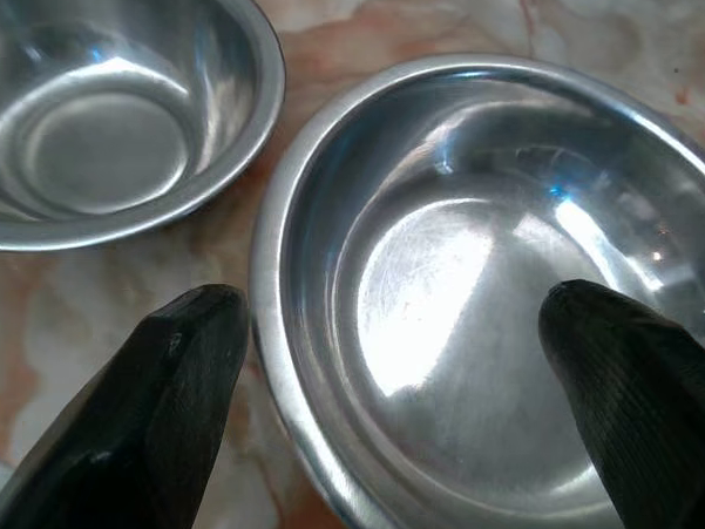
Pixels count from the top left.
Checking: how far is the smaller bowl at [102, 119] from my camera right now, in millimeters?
164 millimeters or so.
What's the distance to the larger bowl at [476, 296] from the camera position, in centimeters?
Looks like 17 centimeters.
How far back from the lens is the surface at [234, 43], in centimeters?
15 centimeters, roughly.
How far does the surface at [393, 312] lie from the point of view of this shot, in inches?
Estimated at 6 inches.
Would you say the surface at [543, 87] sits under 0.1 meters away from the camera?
No
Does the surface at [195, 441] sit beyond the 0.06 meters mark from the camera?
Yes
